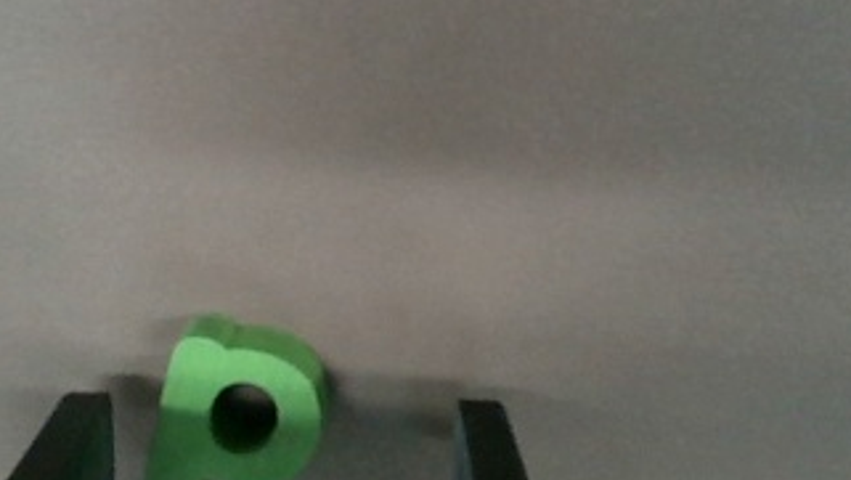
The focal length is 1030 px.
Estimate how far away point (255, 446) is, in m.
0.157
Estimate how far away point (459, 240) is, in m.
0.152
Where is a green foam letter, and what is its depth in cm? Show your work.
Pixel: (245, 385)
Endpoints: (161, 411), (316, 444)
Apparent size = √((316 − 161)² + (444 − 411)²) = 158 px
True size ≈ 2.4 cm
Distance = focal length × true size ÷ apparent size = 1030 × 2.4 ÷ 158 = 15.6 cm
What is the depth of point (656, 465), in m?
0.159
